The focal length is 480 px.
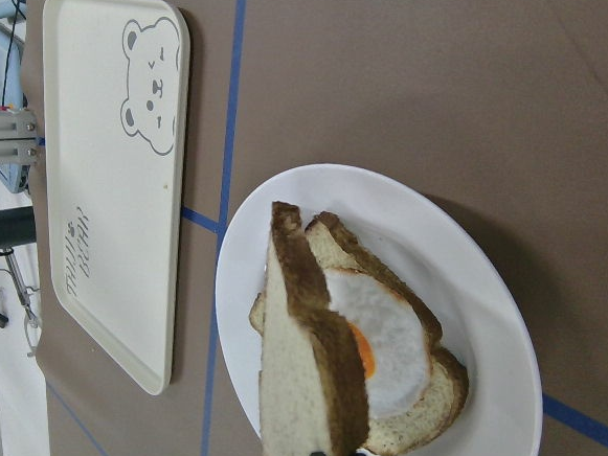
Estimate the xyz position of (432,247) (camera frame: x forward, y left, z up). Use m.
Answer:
(0.240, -0.064, -0.010)

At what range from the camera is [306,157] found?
322mm

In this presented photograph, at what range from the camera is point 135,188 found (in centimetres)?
47.5

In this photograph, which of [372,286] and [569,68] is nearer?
[569,68]

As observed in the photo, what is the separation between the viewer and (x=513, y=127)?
0.757 ft

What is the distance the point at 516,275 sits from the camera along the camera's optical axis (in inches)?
9.51

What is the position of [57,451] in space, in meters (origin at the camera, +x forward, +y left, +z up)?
(0.791, 0.403, -0.365)

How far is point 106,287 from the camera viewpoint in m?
0.56

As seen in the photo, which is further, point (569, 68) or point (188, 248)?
point (188, 248)

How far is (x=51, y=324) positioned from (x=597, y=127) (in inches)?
28.62

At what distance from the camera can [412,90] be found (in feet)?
0.86

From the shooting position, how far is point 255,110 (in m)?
0.35

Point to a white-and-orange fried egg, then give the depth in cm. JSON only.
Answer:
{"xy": [391, 335], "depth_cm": 26.2}

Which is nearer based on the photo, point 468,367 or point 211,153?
point 468,367

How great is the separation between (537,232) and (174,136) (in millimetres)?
289

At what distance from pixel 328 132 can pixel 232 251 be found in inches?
4.16

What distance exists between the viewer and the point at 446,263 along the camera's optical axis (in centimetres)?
23.7

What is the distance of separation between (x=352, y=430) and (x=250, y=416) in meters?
0.25
